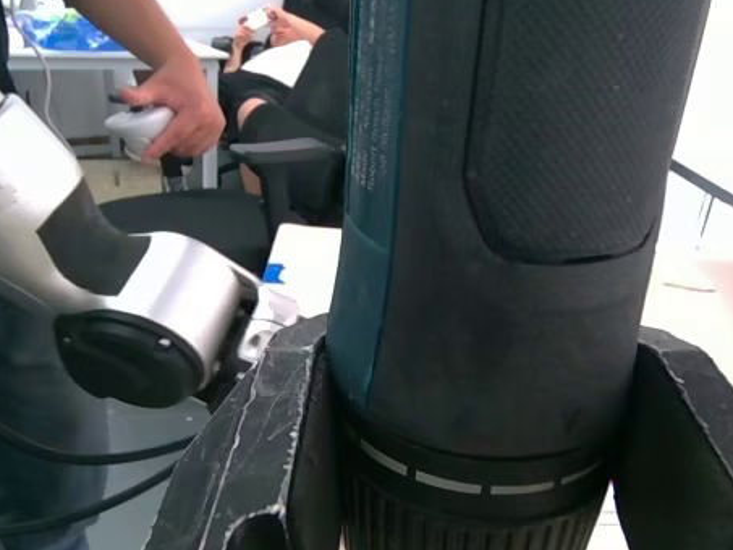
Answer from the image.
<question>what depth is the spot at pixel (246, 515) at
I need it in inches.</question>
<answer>I'd say 2.3 in.</answer>
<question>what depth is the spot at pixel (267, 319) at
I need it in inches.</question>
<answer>I'd say 13.0 in.</answer>
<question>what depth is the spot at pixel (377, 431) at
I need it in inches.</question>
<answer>I'd say 2.9 in.</answer>
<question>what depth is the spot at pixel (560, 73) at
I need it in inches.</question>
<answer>I'd say 2.2 in.</answer>
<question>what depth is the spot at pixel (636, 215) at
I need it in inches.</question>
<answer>I'd say 2.5 in.</answer>
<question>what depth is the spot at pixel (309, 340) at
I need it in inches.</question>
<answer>I'd say 3.3 in.</answer>
